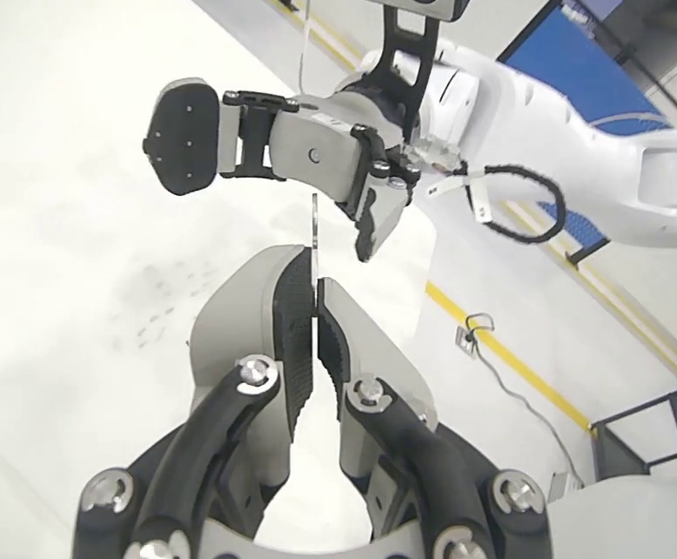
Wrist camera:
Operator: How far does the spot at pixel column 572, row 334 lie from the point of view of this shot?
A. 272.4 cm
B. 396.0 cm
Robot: A.
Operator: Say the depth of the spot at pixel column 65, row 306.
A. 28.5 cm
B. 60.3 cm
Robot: A.
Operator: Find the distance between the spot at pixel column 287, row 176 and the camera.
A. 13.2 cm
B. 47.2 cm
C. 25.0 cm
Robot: C.
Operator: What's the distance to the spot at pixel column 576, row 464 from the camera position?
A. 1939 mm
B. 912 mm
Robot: A.
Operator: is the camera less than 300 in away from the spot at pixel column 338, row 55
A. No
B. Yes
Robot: B.
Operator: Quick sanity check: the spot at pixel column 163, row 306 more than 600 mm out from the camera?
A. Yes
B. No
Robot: B.
